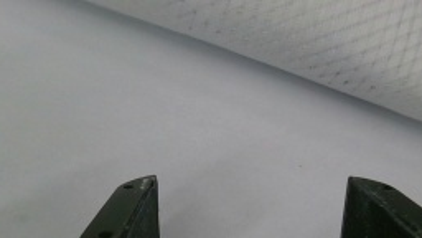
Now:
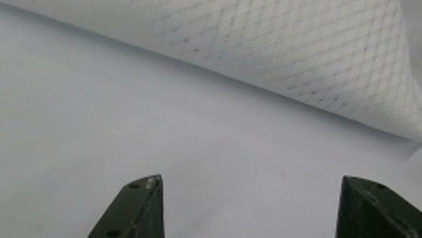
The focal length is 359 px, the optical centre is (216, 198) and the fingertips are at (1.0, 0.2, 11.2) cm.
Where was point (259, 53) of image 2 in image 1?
[277, 27]
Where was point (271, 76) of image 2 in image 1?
[290, 55]
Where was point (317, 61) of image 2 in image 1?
[343, 38]
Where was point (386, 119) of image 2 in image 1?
[420, 106]
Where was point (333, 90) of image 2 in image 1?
[361, 70]
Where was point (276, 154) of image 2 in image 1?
[294, 143]
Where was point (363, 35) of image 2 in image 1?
[397, 7]
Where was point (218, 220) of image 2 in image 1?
[228, 215]
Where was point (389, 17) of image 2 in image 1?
out of view
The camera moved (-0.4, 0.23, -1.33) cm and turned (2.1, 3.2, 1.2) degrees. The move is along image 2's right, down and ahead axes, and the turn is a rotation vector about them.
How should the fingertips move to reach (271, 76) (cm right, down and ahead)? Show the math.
Match in image 1: (290, 55)
Lens distortion: small
With the camera's turn undone = (290, 55) rotated by (-2.1, -3.2, -1.2) degrees = (266, 70)
Parallax in y = 70 − 76 = -6 px, too small to triangulate
Depth by eye ≈ 18.2 cm
Right of the camera = (x − centre x) × depth / focal length = (271 − 216) × 18.2 / 359 = 2.8 cm
Down from the camera = (y − centre y) × depth / focal length = (76 − 198) × 18.2 / 359 = -6.2 cm
Offset = (right, down, depth) − fingertips = (2.8, -6.2, 18.2) − (1.0, 0.2, 11.2) = (1.8, -6.4, 7.0) cm
Between the fingers? no
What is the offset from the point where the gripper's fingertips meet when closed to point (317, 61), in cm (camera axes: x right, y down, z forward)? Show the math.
Match in image 1: (343, 38)
Lens distortion: small
With the camera's turn undone = (343, 38) rotated by (-2.1, -3.2, -1.2) degrees = (316, 54)
Parallax in y = 54 − 61 = -7 px, too small to triangulate
Depth by eye ≈ 17.8 cm
Right of the camera = (x − centre x) × depth / focal length = (317 − 216) × 17.8 / 359 = 5.0 cm
Down from the camera = (y − centre y) × depth / focal length = (61 − 198) × 17.8 / 359 = -6.8 cm
Offset = (right, down, depth) − fingertips = (5.0, -6.8, 17.8) − (1.0, 0.2, 11.2) = (4.0, -7.0, 6.6) cm
Between the fingers? no
